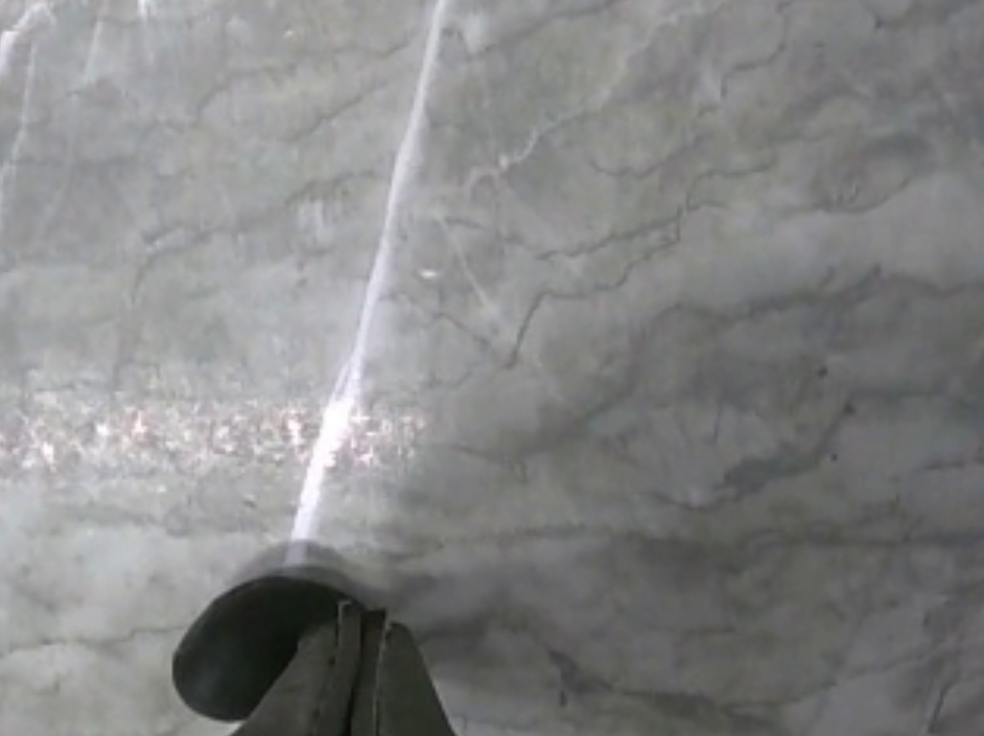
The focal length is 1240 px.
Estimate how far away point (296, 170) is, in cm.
13.4
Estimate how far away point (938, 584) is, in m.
0.14
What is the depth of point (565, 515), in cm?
14.3
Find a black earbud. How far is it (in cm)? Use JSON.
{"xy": [230, 646], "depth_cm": 15.0}
